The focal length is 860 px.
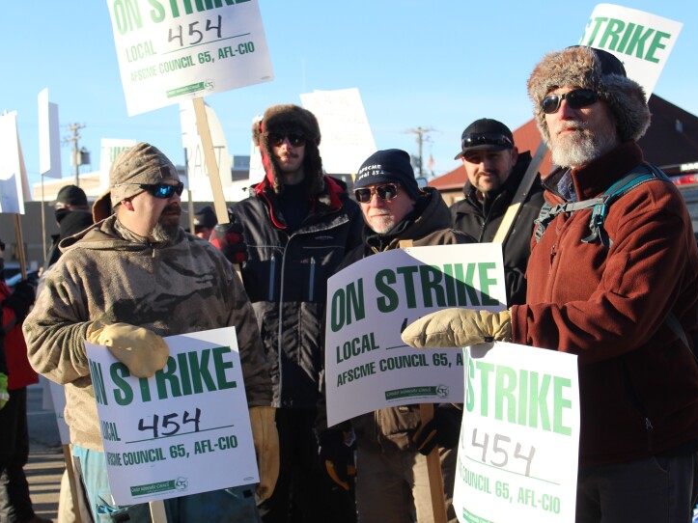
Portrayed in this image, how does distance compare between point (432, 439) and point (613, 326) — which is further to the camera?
point (432, 439)

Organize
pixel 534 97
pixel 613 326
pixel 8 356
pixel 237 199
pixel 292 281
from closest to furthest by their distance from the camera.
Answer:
pixel 613 326 < pixel 534 97 < pixel 292 281 < pixel 8 356 < pixel 237 199

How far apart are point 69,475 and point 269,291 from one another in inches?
68.0

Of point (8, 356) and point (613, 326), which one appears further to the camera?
point (8, 356)

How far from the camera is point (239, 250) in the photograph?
13.4 feet

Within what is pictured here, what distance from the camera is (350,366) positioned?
323 centimetres

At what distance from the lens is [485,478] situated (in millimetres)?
2494

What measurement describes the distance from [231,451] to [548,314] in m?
1.30

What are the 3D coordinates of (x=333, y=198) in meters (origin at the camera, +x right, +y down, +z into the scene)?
(-0.08, -0.31, 4.19)

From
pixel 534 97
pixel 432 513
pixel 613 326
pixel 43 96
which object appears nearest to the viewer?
pixel 613 326

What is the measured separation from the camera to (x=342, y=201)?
4.25 metres

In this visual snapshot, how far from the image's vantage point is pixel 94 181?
5579 centimetres

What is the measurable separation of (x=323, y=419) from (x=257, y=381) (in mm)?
320

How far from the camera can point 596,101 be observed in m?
2.53

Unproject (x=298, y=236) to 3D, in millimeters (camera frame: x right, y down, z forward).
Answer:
(-237, -116, 4055)

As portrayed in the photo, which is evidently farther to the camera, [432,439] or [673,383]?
[432,439]

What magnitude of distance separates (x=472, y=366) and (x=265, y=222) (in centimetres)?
180

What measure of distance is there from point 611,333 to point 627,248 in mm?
235

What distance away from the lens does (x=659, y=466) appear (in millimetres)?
2403

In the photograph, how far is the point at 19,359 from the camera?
5843mm

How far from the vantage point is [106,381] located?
2.98m

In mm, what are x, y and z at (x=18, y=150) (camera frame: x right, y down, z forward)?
(-2411, -814, 6307)

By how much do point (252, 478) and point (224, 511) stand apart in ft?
1.03
